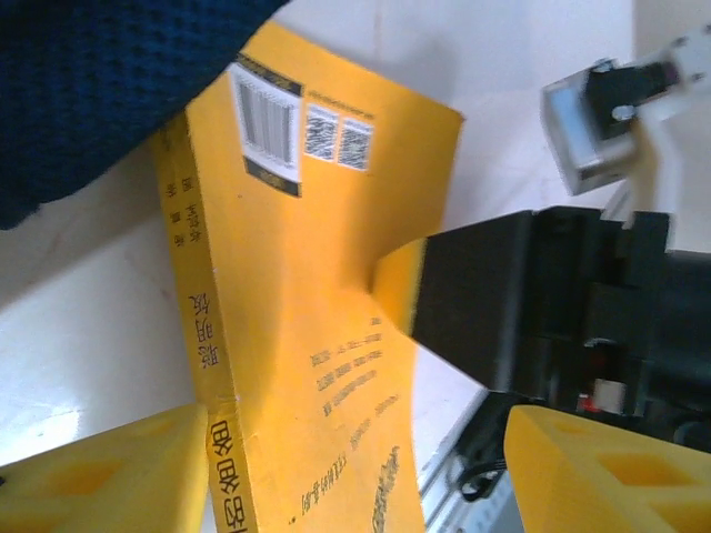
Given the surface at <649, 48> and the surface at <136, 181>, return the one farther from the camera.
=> the surface at <649, 48>
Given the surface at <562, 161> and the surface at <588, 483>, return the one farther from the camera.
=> the surface at <562, 161>
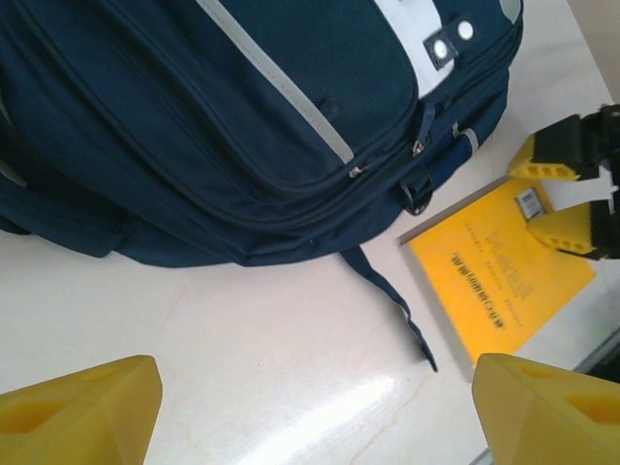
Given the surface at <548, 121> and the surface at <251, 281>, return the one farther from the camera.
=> the surface at <548, 121>
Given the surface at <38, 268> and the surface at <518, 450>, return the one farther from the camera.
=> the surface at <38, 268>
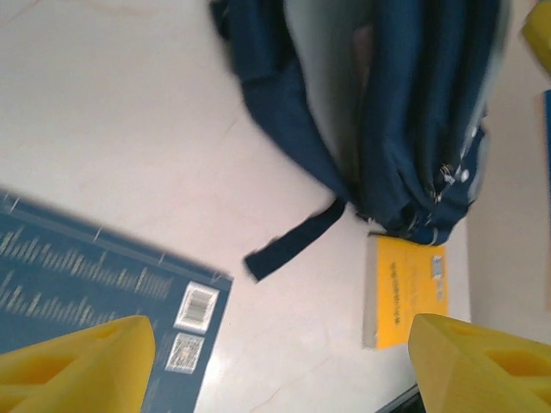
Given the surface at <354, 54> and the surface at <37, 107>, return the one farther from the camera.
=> the surface at <354, 54>
